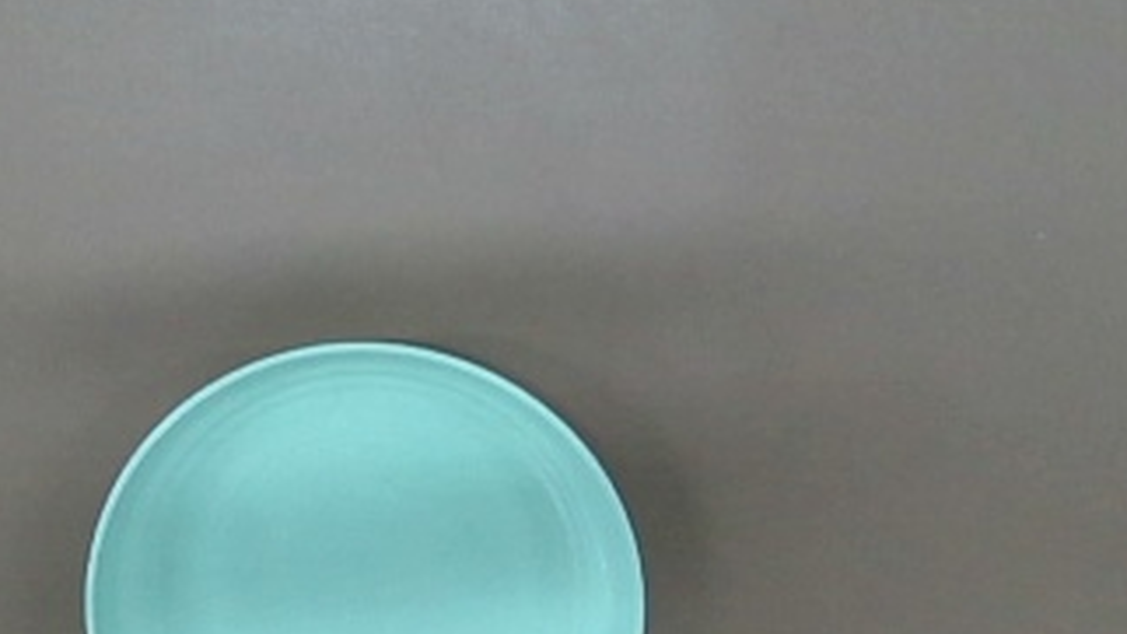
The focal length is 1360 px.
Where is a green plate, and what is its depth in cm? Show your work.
Location: (369, 597)
Edges: (89, 605), (642, 605)
Size in pixels = 642 - 89 = 553 px
True size: about 19.5 cm
Depth = focal length * true size / size in pixels = 1360 * 19.5 / 553 = 48.0 cm
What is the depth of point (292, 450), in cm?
48.7
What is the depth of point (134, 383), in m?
0.49
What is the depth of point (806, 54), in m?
0.47
